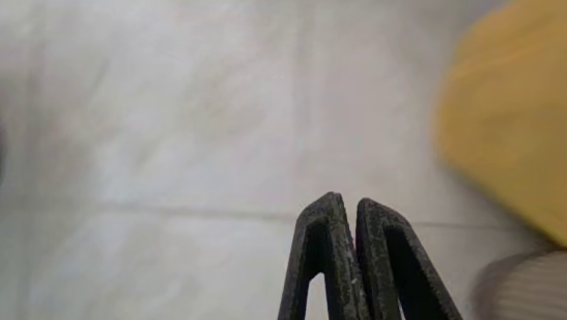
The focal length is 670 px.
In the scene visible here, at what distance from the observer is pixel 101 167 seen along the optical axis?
0.76m

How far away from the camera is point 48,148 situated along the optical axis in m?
0.76

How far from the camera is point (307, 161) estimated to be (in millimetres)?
777

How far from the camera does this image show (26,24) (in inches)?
30.34

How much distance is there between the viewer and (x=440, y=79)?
0.80 meters

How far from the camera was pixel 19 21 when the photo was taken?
2.528 ft

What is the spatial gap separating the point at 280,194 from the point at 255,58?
158 mm

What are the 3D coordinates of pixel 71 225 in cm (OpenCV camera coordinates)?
(-23.9, 7.4, 74.9)

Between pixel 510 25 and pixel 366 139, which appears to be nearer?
pixel 510 25

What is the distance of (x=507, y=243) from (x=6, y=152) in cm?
58.6

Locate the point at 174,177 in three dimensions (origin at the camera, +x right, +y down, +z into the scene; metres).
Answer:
(-0.124, 0.020, 0.763)

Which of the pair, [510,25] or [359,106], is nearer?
[510,25]

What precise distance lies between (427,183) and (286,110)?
186 millimetres

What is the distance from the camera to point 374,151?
2.572ft

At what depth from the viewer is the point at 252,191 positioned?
76.8 centimetres

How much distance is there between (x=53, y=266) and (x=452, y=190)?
1.531ft

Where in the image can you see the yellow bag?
(566, 109)
